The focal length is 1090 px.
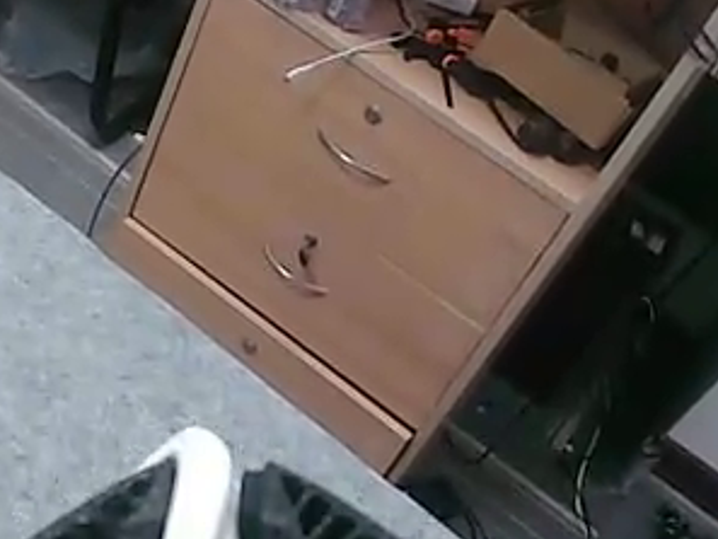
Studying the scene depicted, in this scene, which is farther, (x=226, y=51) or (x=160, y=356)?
(x=226, y=51)

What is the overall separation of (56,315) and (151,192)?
97.6 cm

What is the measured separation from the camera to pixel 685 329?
1.598 metres

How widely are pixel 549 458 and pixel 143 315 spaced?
1351 mm

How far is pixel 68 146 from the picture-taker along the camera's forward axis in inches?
75.77

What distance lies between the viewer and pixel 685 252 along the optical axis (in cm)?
154.0

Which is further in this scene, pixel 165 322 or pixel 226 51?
pixel 226 51

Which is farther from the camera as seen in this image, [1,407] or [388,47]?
[388,47]

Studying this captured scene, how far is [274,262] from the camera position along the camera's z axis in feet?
4.838

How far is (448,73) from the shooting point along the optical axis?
52.44 inches

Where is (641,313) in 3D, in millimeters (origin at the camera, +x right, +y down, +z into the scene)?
(417, 65, 1622)

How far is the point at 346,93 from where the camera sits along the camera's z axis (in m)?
1.320

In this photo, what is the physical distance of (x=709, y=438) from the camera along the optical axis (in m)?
1.835

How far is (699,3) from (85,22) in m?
1.323

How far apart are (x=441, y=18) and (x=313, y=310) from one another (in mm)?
415

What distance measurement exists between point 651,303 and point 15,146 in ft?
3.561

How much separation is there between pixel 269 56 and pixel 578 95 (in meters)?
0.375

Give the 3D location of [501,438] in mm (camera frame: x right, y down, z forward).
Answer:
(240, 286, 1832)

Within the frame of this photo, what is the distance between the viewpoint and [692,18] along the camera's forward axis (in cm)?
122.8

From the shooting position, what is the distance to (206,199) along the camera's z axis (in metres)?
1.487

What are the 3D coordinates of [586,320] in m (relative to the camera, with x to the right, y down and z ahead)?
(0.346, 0.078, 1.673)
